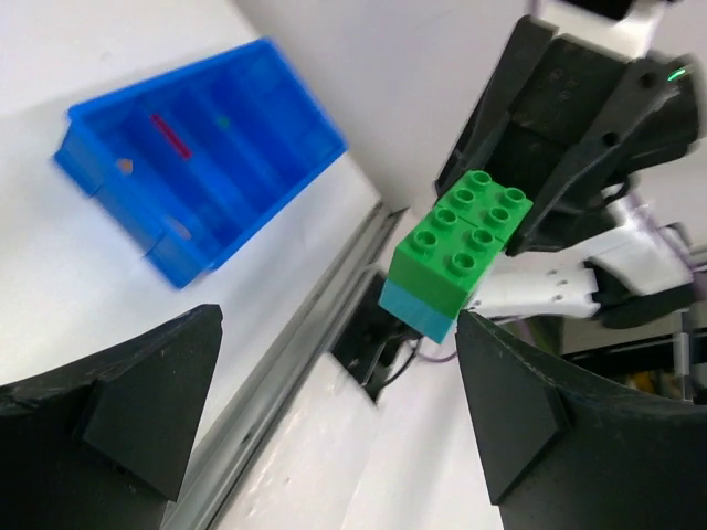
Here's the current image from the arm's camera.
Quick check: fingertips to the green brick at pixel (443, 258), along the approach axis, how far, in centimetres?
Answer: 1.9 cm
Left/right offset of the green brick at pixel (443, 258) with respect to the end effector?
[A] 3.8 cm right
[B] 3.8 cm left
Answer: [A] 3.8 cm right
